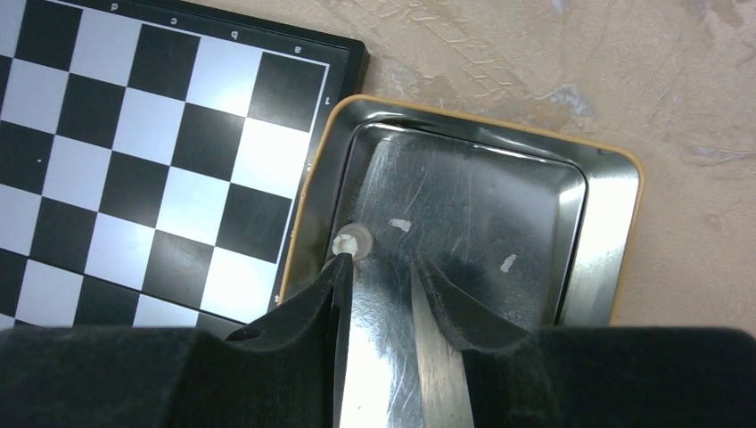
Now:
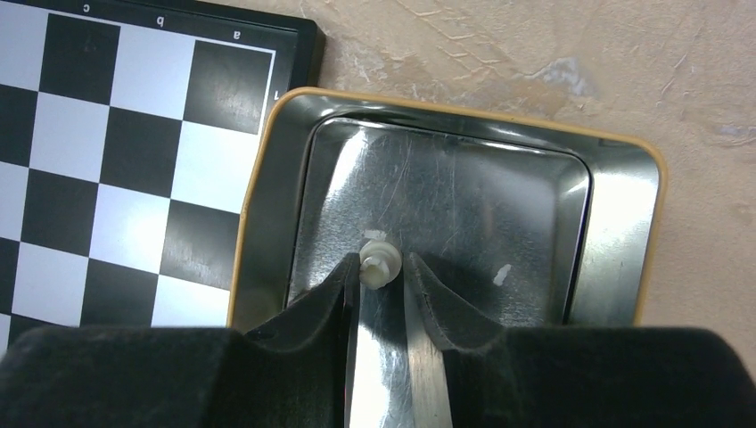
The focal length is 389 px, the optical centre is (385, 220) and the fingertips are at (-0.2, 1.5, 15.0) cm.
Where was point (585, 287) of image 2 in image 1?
[577, 278]
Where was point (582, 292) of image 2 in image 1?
[575, 283]
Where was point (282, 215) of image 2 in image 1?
[325, 202]
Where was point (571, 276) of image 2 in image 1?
[567, 269]
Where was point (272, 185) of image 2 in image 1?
[323, 176]
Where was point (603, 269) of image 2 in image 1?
[591, 264]
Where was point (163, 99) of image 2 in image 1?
[231, 99]
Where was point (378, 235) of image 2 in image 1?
[404, 224]
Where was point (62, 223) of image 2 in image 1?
[135, 198]
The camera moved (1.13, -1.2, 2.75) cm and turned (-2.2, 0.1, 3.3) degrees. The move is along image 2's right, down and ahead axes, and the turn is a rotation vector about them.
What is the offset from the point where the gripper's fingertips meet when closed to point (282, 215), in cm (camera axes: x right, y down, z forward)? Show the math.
In image 1: (325, 202)
Lens distortion: small
Corrected for the turn = (325, 202) rotated by (2.2, -0.1, -3.3) degrees = (323, 191)
Disparity in x = 323 - 282 = 41 px
Pixels from centre = 323 - 385 = -62 px
Depth = (focal length · move right - pixels from centre · move ahead) / disparity = (389 · 1.13 - (-62) · 2.75) / 41 = (439.57 - (-170.5)) / 41 = 610.07 / 41 = 14.9 cm
Right of the camera = (x - centre x) · depth / focal length = (282 - 385) · 14.9 / 389 = -3.9 cm
Down from the camera = (y - centre y) · depth / focal length = (215 - 220) · 14.9 / 389 = -0.2 cm
From the fingertips = (right, down, depth) - fingertips = (-3.9, -0.2, 14.9) - (-0.2, 1.5, 15.0) = (-3.7, -1.7, -0.1) cm
Between the fingers? maybe
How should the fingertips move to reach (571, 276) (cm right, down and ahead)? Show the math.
In image 1: (567, 269)
Lens distortion: small
Corrected for the turn = (567, 269) rotated by (2.2, -0.1, -3.3) degrees = (568, 243)
Disparity in y = 243 - 276 = -33 px
Pixels from centre = 243 - 220 = 23 px
Depth = (focal length · move down - pixels from centre · move ahead) / disparity = (389 · (-1.2) - 23 · 2.75) / (-33) = (-466.8 - 63.25) / (-33) = -530.05 / (-33) = 16.1 cm
Right of the camera = (x - centre x) · depth / focal length = (571 - 385) · 16.1 / 389 = 7.7 cm
Down from the camera = (y - centre y) · depth / focal length = (276 - 220) · 16.1 / 389 = 2.3 cm
From the fingertips = (right, down, depth) - fingertips = (7.7, 2.3, 16.1) - (-0.2, 1.5, 15.0) = (7.9, 0.8, 1.1) cm
Between the fingers? no
